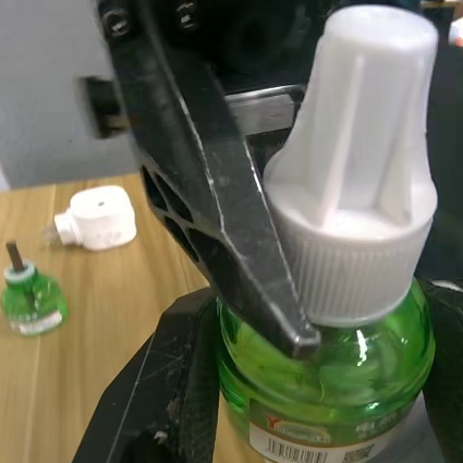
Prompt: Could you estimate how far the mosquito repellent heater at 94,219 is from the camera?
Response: roughly 0.37 m

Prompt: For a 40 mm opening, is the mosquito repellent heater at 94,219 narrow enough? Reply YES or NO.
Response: NO

